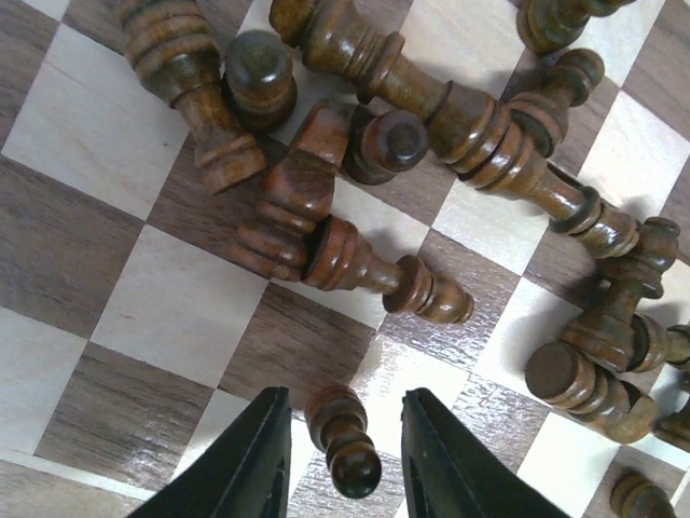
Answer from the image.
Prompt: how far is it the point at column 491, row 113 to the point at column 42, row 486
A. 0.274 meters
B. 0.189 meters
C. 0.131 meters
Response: C. 0.131 meters

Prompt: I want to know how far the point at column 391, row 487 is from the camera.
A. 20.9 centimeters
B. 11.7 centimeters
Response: B. 11.7 centimeters

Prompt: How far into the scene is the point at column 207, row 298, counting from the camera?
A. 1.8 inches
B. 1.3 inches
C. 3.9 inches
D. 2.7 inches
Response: C. 3.9 inches

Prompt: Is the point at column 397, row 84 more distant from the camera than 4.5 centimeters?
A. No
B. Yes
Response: B. Yes

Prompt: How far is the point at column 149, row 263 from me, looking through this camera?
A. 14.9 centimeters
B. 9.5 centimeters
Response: B. 9.5 centimeters

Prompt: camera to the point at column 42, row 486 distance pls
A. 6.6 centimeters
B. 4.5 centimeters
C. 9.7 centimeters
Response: C. 9.7 centimeters

